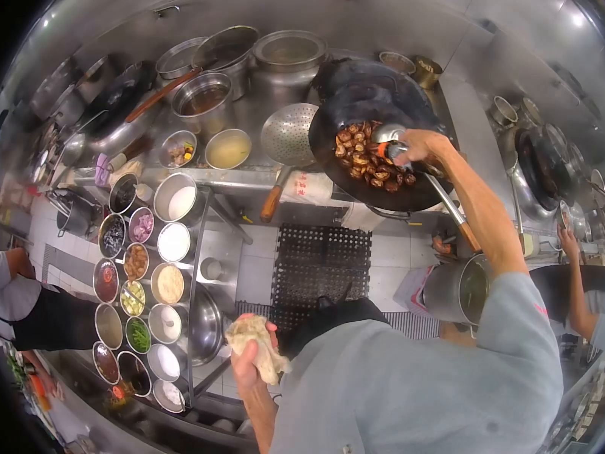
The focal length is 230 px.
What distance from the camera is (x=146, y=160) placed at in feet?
2.698

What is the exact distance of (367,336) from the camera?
41.0 cm

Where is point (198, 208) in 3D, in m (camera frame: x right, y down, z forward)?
(-0.345, -0.060, 0.715)

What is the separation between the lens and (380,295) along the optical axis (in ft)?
4.468

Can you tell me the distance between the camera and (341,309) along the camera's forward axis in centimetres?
136.4

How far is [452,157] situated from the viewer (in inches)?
13.05

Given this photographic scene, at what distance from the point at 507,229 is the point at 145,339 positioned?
96.4 cm

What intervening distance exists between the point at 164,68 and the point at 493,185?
1.648m

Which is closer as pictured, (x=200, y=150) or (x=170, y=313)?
(x=170, y=313)

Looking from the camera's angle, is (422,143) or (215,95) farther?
(215,95)

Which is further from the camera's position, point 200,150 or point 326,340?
point 200,150

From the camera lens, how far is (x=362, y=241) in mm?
1477

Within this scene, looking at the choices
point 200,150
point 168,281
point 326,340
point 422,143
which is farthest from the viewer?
point 200,150

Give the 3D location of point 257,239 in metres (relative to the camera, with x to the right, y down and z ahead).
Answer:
(-0.284, 0.077, 1.460)

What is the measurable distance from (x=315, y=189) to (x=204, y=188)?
37.6cm

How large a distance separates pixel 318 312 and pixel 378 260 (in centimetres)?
50.3

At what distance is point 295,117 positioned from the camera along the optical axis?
0.774m

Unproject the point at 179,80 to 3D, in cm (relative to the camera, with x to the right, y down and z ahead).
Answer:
(-47.2, -53.4, 64.7)

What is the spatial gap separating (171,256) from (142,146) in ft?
1.804

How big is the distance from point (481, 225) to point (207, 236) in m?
1.395

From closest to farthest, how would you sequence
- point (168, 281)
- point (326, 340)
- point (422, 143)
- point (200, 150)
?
point (422, 143) < point (326, 340) < point (168, 281) < point (200, 150)

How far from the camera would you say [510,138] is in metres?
0.737

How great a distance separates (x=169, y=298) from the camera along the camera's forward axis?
571mm
